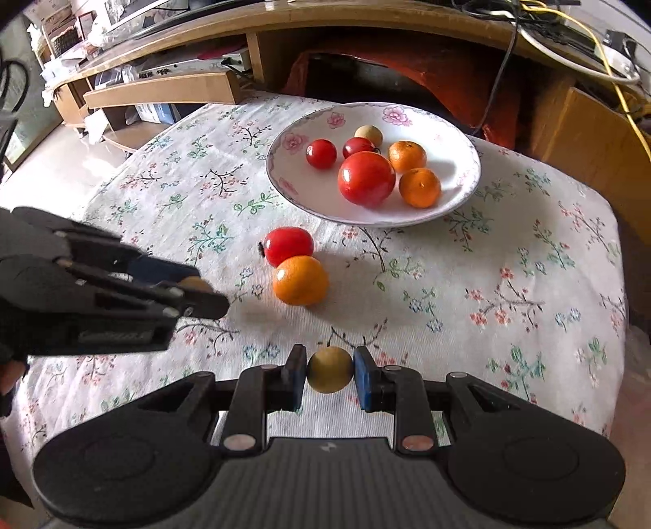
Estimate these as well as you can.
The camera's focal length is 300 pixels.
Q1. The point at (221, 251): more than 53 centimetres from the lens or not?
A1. No.

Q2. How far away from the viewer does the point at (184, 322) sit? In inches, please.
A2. 8.0 inches.

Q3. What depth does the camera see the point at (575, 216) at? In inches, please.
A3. 8.3 inches.

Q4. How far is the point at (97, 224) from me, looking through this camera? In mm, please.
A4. 262 millimetres.

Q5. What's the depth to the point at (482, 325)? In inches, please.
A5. 7.0 inches.

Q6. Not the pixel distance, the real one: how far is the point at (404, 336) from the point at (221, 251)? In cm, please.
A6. 15.5 centimetres.

